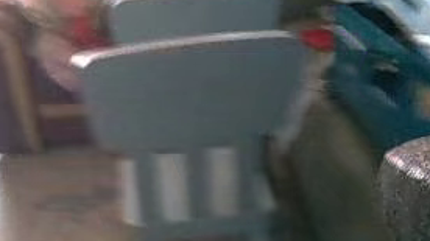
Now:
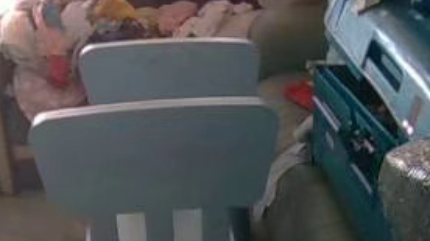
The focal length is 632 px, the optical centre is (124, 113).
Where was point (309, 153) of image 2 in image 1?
[330, 88]
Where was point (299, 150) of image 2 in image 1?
[321, 86]
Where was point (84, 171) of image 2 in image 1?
[128, 107]
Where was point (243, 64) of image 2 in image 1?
[265, 7]
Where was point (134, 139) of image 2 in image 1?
[174, 74]
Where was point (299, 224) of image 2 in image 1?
[325, 149]
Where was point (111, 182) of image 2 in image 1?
[152, 116]
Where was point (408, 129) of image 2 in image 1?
out of view
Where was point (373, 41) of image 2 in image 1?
out of view
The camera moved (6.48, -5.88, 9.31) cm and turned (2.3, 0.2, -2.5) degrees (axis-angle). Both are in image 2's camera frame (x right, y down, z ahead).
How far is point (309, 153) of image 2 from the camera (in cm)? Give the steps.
Match in image 1: (330, 88)
Lens distortion: small
Corrected for the turn = (330, 88) rotated by (-2.3, -0.2, 2.5) degrees = (328, 122)
Disparity in y = 122 − 153 = -31 px
Pixels from centre = 122 − 113 = 9 px
Depth = (focal length × move down − pixels from centre × move ahead) ÷ disparity = (632 × (-5.88) − 9 × 9.31) ÷ (-31) = (-3716.16 − 83.79) ÷ (-31) = -3799.95 ÷ (-31) = 122.6 cm
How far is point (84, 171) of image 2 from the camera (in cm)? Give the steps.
Match in image 1: (128, 107)
Lens distortion: small
Corrected for the turn = (128, 107) rotated by (-2.3, -0.2, 2.5) degrees = (125, 133)
Disparity in x = 125 − 84 = 41 px
Pixels from centre = 125 − 124 = 1 px
Depth = (focal length × move right − pixels from centre × move ahead) ÷ disparity = (632 × 6.48 − 1 × 9.31) ÷ 41 = (4095.36 − 9.31) ÷ 41 = 4086.05 ÷ 41 = 99.7 cm
